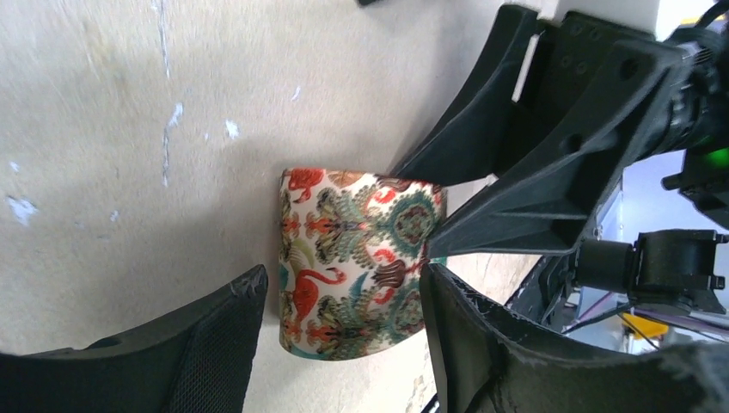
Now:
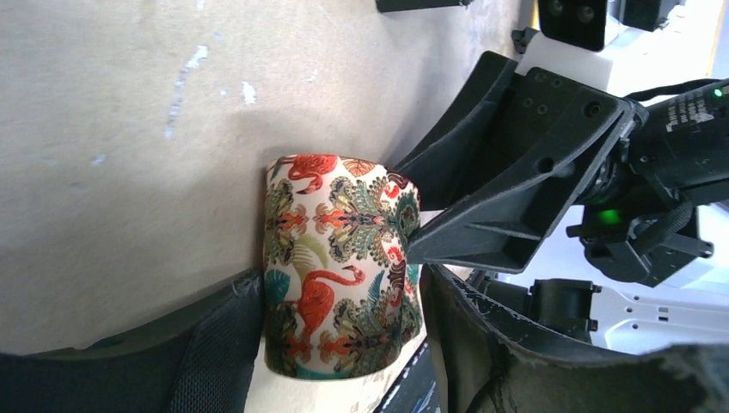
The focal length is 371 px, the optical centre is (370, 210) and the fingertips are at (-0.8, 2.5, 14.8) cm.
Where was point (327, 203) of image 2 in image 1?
[314, 212]
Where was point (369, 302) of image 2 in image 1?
[349, 299]
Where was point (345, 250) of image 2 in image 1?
[328, 254]
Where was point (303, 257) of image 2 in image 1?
[296, 257]
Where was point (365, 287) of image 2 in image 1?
[346, 286]
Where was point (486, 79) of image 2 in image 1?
[504, 38]
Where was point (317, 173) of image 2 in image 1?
[307, 185]
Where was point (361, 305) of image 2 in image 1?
[342, 301]
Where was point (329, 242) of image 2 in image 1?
[316, 246]
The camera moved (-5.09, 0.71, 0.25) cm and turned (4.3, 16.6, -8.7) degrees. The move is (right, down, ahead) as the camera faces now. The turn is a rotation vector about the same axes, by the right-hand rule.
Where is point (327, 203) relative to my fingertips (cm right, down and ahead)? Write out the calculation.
Same point in image 1: (314, 212)
Lens distortion: small
With the camera's turn undone = (314, 212) rotated by (-4.3, -16.6, 8.7) degrees = (194, 223)
Shift in x = 194 - 327 = -133 px
Pixels from centre = 194 - 370 = -176 px
Depth = (focal length * move right - pixels from centre * move ahead) / shift = (371 * (-5.09) - (-176) * 0.25) / (-133) = (-1888.39 - (-44)) / (-133) = -1844.39 / (-133) = 13.9 cm
Right of the camera = (x - centre x) * depth / focal length = (327 - 370) * 13.9 / 371 = -1.6 cm
Down from the camera = (y - centre y) * depth / focal length = (203 - 210) * 13.9 / 371 = -0.3 cm
From the fingertips = (right, down, depth) - fingertips = (-1.6, -0.3, 13.9) - (-0.8, 2.5, 14.8) = (-0.8, -2.8, -0.9) cm
Between the fingers? no
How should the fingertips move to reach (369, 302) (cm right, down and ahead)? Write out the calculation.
Same point in image 1: (349, 299)
Lens distortion: small
With the camera's turn undone = (349, 299) rotated by (-4.3, -16.6, 8.7) degrees = (218, 323)
Shift in x = 218 - 369 = -151 px
Pixels from centre = 218 - 370 = -152 px
Depth = (focal length * move right - pixels from centre * move ahead) / shift = (371 * (-5.09) - (-152) * 0.25) / (-151) = (-1888.39 - (-38)) / (-151) = -1850.39 / (-151) = 12.3 cm
Right of the camera = (x - centre x) * depth / focal length = (369 - 370) * 12.3 / 371 = 0.0 cm
Down from the camera = (y - centre y) * depth / focal length = (302 - 210) * 12.3 / 371 = 3.1 cm
From the fingertips = (right, down, depth) - fingertips = (0.0, 3.1, 12.3) - (-0.8, 2.5, 14.8) = (0.8, 0.6, -2.5) cm
Between the fingers? maybe
